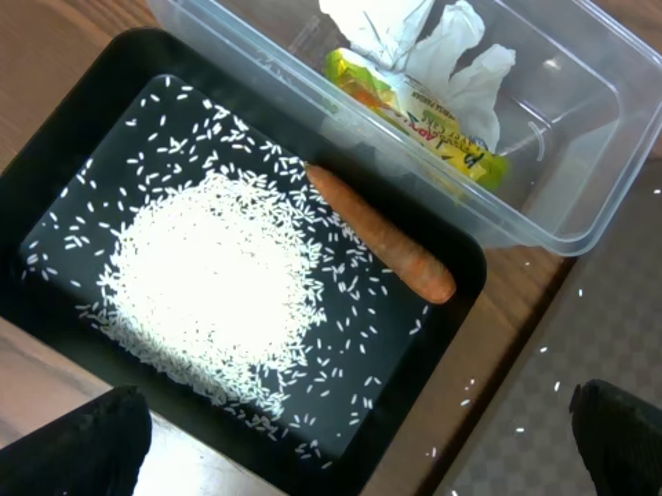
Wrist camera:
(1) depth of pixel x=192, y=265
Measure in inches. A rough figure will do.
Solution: about 12 inches
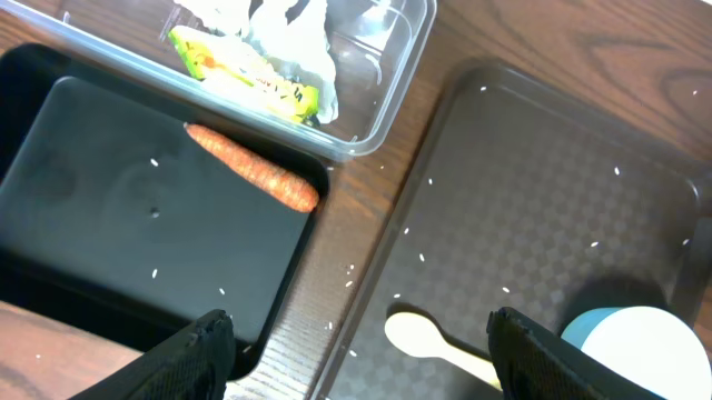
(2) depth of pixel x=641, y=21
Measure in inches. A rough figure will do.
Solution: about 15 inches
